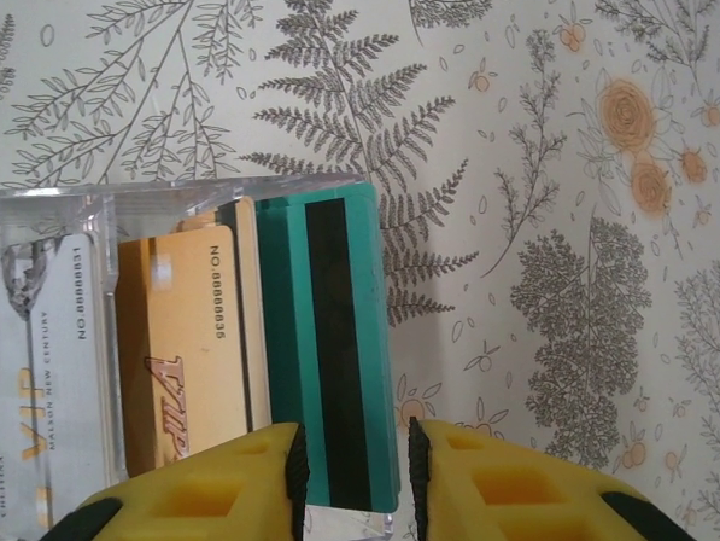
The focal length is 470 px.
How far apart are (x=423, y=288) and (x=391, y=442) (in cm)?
9.1

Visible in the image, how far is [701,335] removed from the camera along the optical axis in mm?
266

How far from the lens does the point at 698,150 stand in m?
0.27

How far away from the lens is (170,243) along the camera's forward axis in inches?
5.15

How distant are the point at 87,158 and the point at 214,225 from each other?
2.92 inches

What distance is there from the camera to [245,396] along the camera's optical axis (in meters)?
0.12

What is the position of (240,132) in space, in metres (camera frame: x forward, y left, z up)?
(0.183, 0.047, 0.054)

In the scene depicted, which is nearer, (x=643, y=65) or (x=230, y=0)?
(x=230, y=0)

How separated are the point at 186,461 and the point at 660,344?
26.2 centimetres

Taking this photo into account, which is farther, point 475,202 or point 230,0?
point 475,202

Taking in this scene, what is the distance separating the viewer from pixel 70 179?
162 millimetres

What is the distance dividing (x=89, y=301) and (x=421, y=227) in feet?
0.44

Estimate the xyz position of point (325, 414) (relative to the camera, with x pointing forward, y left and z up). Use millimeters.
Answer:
(131, 10, -40)

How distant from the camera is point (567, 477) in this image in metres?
0.07

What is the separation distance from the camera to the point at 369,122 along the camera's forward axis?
0.20 metres

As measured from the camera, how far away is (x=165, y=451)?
132 mm

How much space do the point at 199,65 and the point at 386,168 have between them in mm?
85

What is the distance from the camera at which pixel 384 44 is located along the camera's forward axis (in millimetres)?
207

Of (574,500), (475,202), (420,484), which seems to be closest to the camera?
(574,500)

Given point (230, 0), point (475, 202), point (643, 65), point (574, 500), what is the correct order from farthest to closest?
1. point (643, 65)
2. point (475, 202)
3. point (230, 0)
4. point (574, 500)

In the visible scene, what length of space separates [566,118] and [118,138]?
0.21 metres

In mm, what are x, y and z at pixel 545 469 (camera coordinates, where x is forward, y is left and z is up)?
(70, -27, -29)
